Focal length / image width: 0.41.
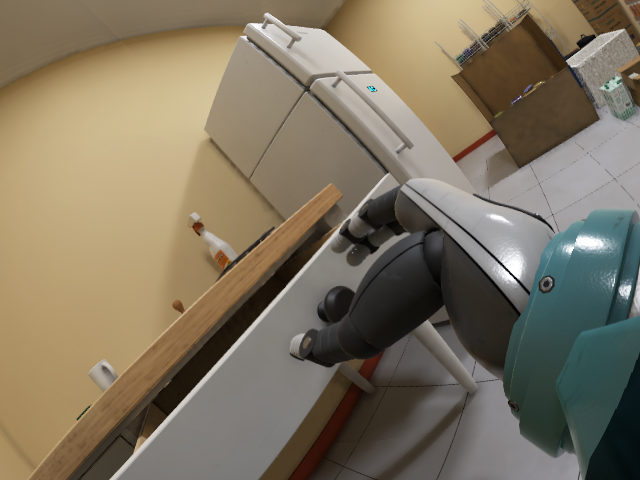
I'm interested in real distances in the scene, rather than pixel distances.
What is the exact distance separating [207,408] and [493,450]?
0.748 meters

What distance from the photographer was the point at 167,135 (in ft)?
3.428

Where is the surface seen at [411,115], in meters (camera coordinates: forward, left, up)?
(1.042, -0.418, 0.569)

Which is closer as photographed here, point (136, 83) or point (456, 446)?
point (456, 446)

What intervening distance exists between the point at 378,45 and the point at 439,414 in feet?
12.195

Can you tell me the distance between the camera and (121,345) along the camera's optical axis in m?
0.645

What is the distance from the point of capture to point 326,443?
85.9 cm

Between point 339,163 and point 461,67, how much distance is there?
2.776 metres

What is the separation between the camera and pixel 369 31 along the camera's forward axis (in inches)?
101.67

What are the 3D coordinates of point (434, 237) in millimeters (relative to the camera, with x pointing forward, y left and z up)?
(81, -38, 1)

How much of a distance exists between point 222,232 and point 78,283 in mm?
631

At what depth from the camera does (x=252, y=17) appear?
183.8cm

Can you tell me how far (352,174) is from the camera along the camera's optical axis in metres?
0.858

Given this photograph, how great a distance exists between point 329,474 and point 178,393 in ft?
2.360

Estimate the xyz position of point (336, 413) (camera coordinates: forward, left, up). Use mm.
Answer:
(946, -71, -750)

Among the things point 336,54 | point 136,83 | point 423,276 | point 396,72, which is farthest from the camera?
point 396,72

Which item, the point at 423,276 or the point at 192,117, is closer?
the point at 423,276

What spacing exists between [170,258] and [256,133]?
0.598m

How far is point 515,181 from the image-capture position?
1.427 metres

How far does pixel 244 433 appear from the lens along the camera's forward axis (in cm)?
14.2

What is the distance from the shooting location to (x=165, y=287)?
2.683ft

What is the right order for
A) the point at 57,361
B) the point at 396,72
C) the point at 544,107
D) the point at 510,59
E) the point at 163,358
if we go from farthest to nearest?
the point at 396,72
the point at 510,59
the point at 544,107
the point at 57,361
the point at 163,358

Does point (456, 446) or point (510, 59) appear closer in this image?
point (456, 446)
